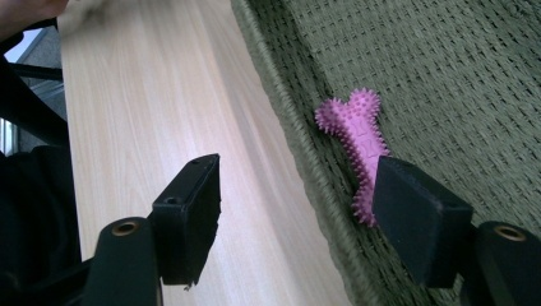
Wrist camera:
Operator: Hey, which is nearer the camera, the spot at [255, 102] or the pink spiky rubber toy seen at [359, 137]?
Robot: pink spiky rubber toy seen at [359, 137]
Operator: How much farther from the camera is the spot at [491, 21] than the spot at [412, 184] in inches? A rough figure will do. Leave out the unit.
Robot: 8
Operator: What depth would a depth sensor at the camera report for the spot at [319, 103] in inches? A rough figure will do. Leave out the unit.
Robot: 11
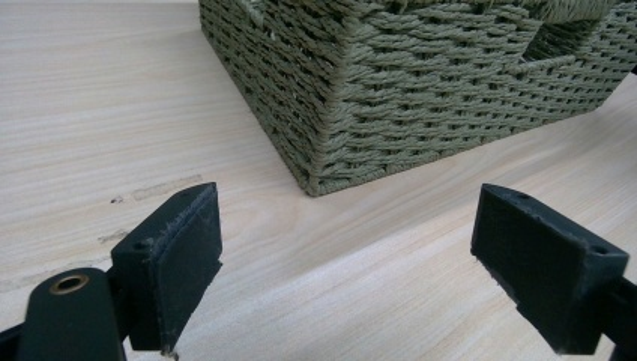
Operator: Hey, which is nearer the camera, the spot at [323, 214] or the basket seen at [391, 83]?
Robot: basket seen at [391, 83]
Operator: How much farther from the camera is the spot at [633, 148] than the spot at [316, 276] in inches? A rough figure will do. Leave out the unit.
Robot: 6
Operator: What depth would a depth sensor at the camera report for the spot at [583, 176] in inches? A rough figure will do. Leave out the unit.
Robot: 11
